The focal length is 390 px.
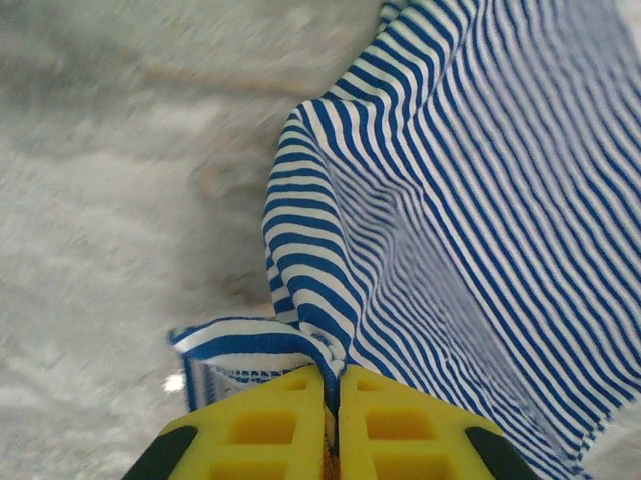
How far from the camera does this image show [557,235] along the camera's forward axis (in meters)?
0.258

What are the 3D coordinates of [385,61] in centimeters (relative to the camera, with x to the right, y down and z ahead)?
(3.3, -10.0, 21.8)

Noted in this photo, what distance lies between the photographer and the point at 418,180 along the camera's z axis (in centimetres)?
23.0

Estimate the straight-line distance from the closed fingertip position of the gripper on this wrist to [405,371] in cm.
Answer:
16.3

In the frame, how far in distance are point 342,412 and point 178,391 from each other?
19.8 centimetres

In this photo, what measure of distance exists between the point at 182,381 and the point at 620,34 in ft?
1.130

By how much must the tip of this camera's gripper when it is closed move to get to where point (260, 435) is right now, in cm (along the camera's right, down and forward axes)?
(-1.3, 0.1, -2.1)

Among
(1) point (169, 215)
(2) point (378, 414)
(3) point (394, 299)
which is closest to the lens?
(2) point (378, 414)

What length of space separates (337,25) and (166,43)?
92 millimetres

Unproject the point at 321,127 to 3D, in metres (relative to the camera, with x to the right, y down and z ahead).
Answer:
(-0.002, -0.061, 0.211)

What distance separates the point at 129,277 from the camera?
0.218 m

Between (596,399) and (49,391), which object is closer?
(49,391)

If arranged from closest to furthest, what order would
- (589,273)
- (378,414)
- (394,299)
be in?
(378,414) → (394,299) → (589,273)

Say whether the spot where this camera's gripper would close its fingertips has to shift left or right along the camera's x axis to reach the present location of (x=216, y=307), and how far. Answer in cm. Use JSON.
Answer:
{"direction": "left", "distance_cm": 6.5}

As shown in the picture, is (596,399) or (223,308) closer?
(223,308)

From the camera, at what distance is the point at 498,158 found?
24.0 centimetres

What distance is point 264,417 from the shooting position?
71 mm

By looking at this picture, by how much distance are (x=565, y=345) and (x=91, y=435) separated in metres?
0.308

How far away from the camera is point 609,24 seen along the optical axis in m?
0.242

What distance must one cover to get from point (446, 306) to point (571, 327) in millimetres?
97

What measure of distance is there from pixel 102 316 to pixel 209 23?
0.558 feet

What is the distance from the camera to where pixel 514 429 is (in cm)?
27.0

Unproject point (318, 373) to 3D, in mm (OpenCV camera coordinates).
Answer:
(-1, 28, 84)

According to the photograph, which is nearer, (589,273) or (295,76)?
(295,76)

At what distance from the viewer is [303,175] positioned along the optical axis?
179 millimetres

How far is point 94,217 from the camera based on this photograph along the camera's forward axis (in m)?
0.210

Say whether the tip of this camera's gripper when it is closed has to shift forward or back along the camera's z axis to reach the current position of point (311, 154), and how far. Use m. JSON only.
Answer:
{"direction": "forward", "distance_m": 0.103}
